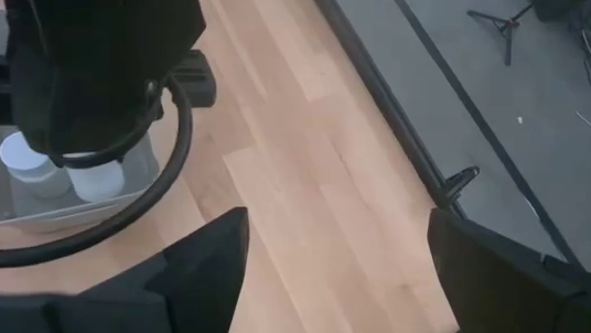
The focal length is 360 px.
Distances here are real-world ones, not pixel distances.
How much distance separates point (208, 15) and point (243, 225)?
0.463 metres

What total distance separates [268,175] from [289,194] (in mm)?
34

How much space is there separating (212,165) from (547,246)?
184.2cm

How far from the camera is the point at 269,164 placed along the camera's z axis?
0.438 meters

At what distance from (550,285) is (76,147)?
0.738 ft

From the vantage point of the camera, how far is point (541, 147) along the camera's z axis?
1891 mm

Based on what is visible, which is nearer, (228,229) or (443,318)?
(228,229)

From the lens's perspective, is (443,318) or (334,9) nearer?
(443,318)

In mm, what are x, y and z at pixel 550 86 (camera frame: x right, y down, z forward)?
(1535, -481, 2100)

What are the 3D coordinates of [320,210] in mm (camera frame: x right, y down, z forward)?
(30, 53, 437)

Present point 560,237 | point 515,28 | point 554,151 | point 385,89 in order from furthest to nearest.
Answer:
1. point 515,28
2. point 554,151
3. point 560,237
4. point 385,89

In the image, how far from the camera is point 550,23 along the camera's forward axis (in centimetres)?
234.1

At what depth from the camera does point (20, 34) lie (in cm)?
18.2

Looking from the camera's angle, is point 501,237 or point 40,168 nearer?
point 501,237

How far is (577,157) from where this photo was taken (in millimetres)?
1950

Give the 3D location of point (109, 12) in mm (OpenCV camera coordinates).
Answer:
(-72, -59, 140)

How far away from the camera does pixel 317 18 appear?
54.8 centimetres

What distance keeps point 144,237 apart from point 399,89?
5.148 ft

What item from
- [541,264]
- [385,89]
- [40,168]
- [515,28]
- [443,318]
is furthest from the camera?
[515,28]

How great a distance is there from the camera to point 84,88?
6.51 inches

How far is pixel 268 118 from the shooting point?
0.460 meters

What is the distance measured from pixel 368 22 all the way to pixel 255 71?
1534 millimetres

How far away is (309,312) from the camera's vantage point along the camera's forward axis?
0.389 m
